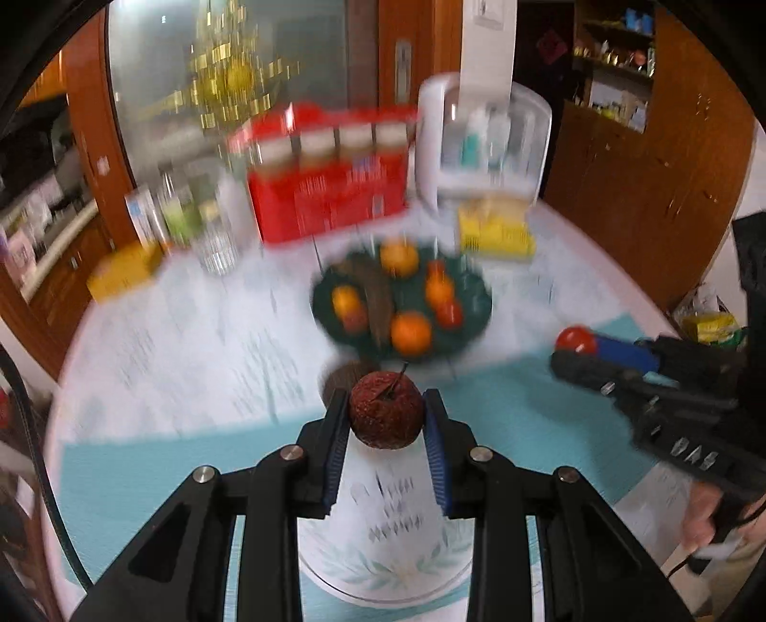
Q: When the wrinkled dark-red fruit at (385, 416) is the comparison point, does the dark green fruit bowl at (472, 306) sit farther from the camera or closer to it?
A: farther
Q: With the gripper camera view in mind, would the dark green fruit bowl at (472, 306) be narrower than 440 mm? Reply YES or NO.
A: YES
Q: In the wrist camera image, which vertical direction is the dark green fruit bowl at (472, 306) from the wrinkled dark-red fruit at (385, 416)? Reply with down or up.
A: up
